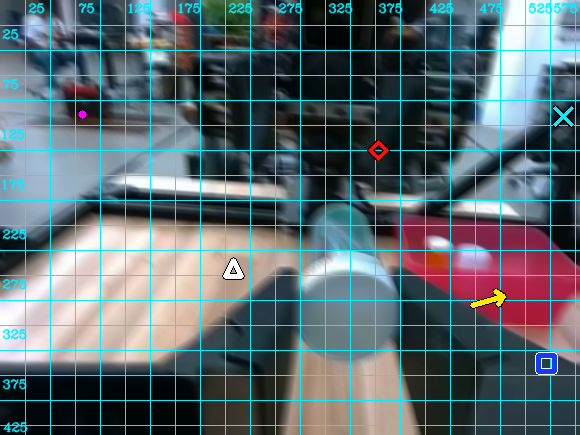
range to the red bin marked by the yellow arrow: 16.0 inches
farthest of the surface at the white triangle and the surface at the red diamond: the surface at the white triangle
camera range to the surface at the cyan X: 20.1 inches
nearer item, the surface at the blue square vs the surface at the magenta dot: the surface at the blue square
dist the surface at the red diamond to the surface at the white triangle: 13.5 inches
